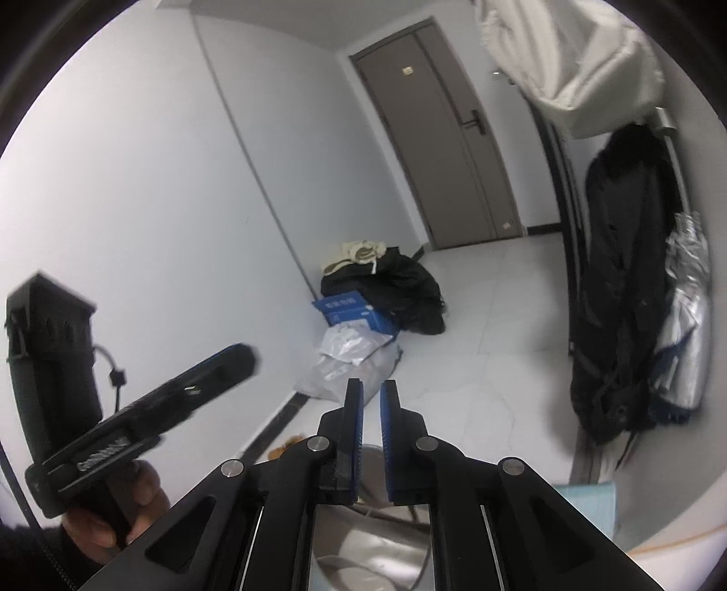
Question: Report the depth difference of the point at (306, 409) with respect to the point at (563, 395). (in m)
Answer: ~0.47 metres

Question: Give an estimate of the distance between the point at (300, 204) and the point at (563, 395). (in m)
Answer: ~1.44 metres

Question: camera to the point at (448, 358) longer than camera to the point at (405, 188)?
Answer: no

Question: The point at (407, 103) or the point at (300, 204): which one is farther away from the camera?
Answer: the point at (407, 103)

Question: What is the Euclidean distance between the point at (448, 358) and the point at (434, 180), in m?
Answer: ~1.65 metres

Question: What's the distance from my viewpoint to the point at (434, 180), in m?
Answer: ~2.12 metres

